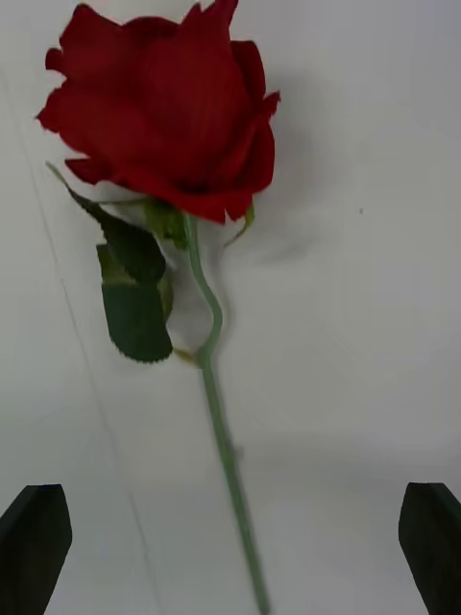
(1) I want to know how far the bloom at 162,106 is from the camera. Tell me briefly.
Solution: 4.6 in, roughly.
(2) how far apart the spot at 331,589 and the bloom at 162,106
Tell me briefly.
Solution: ~10.0 in
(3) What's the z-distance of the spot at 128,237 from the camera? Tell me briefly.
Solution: About 6.5 in.
